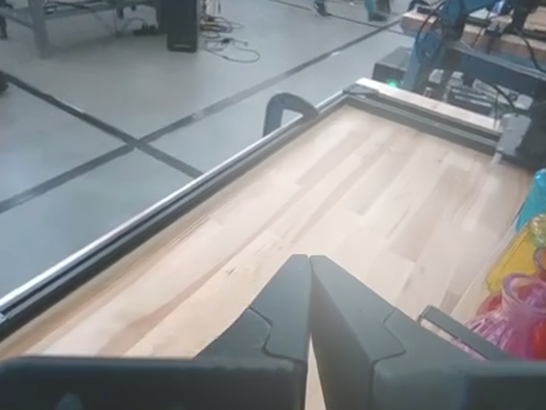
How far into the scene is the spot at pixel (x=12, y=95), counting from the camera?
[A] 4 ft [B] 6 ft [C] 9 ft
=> [C] 9 ft
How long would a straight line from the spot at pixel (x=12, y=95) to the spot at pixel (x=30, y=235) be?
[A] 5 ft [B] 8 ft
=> [A] 5 ft
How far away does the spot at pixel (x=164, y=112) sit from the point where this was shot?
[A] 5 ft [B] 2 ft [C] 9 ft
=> [C] 9 ft
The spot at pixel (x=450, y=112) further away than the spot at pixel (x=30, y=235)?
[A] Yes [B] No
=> [B] No
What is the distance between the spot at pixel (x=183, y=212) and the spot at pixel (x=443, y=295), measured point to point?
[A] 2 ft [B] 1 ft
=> [B] 1 ft
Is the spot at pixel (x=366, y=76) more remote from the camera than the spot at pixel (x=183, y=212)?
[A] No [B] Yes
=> [B] Yes
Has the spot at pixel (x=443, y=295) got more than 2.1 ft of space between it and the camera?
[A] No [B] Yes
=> [A] No
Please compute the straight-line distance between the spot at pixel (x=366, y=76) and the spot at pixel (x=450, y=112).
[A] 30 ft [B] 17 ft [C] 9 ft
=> [C] 9 ft
